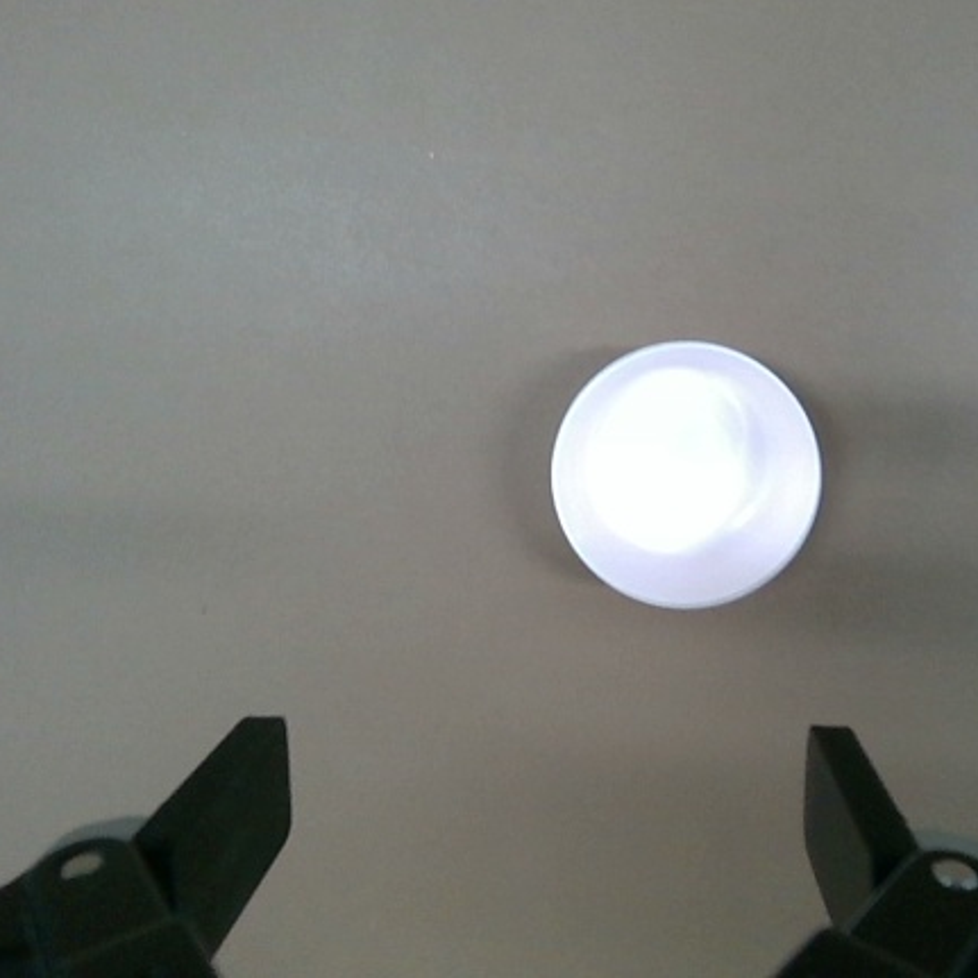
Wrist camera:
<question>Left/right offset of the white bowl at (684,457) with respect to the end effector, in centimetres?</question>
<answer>Relative to the jaws, the side-to-side position of the white bowl at (684,457) is 4.9 cm to the right.</answer>
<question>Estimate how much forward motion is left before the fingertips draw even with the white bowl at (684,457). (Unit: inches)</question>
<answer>Ignoring sideways offset, the white bowl at (684,457) is ahead of the fingertips along the tool axis by 10.5 in.</answer>
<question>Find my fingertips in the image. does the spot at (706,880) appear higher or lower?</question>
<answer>In the image, the spot at (706,880) appears lower than the fingertips.</answer>
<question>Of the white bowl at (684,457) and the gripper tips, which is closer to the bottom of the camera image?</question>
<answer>The gripper tips are closer to the bottom edge than the white bowl at (684,457).</answer>
